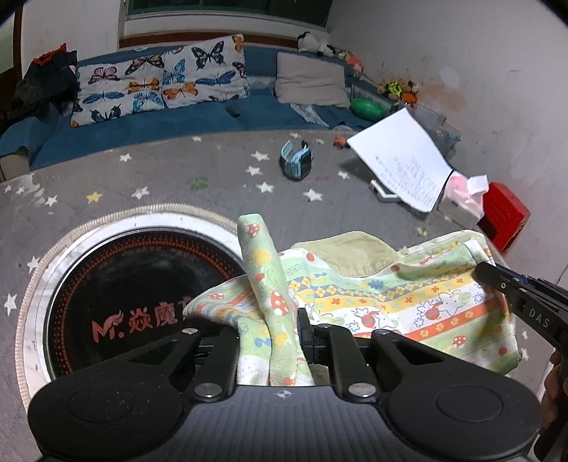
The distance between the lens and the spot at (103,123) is 107 centimetres.
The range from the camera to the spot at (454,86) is 132 centimetres.
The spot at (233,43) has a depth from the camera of 135 centimetres.
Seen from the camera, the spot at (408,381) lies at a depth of 6 centimetres.
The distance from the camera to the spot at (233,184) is 37 centimetres.
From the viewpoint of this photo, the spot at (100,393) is 5 centimetres away.
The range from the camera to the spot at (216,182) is 36 centimetres.
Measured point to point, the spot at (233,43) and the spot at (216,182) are 164 centimetres apart.
